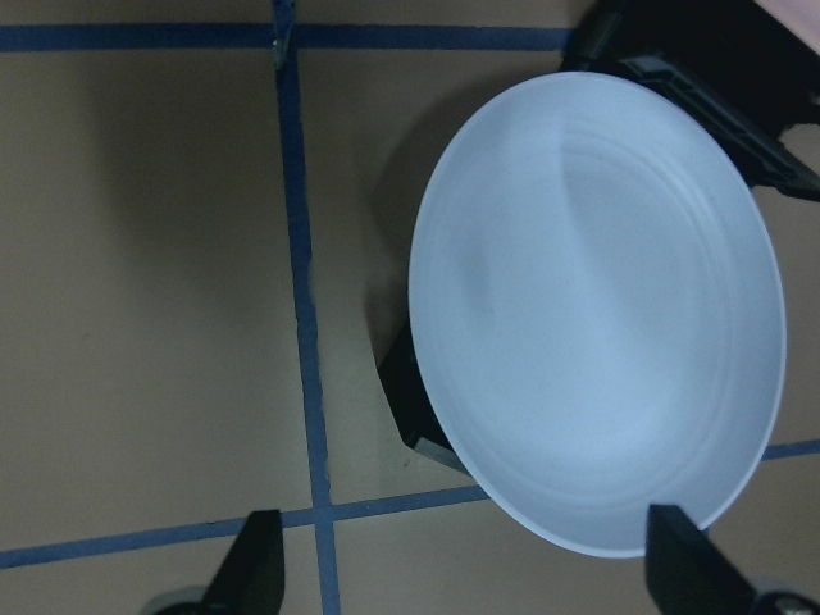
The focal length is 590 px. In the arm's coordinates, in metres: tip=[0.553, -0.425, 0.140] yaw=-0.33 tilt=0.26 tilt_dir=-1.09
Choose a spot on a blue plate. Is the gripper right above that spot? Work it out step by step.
Blue plate: pixel (602, 335)
Where the gripper would land: (382, 344)
Gap right in the image: about 0.110 m
Gap up in the image: about 0.004 m
Image right, in the arm's axes = (cos(yaw), sin(yaw)) = (cos(-0.33), sin(-0.33)) = (0.946, -0.324)
Image up, in the arm's axes = (-sin(yaw), cos(yaw)) = (0.324, 0.946)
Move = gap right * image right + gap up * image up = 0.110 * (0.946, -0.324) + 0.004 * (0.324, 0.946) = (0.105, -0.032) m
Target = tip + move = (0.553, -0.425) + (0.105, -0.032) = (0.658, -0.457) m
Length of the move = sqrt(0.105^2 + (-0.032)^2) = 0.110 m
Lined up (within 0.02 m)? 0.110 >= 0.02, so no
